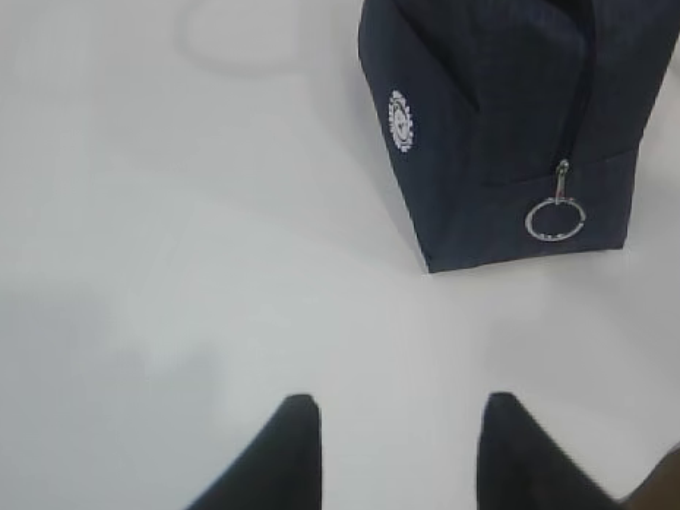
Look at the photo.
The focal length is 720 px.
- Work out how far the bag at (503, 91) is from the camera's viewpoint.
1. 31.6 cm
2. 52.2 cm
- 1
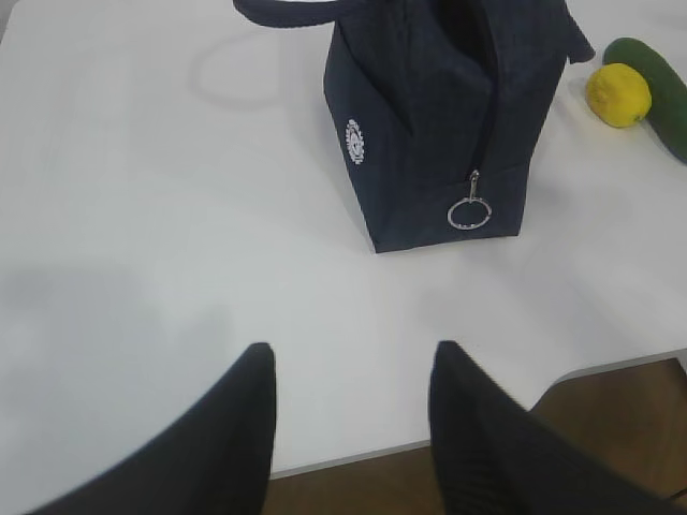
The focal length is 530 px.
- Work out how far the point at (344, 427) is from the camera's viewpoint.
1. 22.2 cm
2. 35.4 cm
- 2
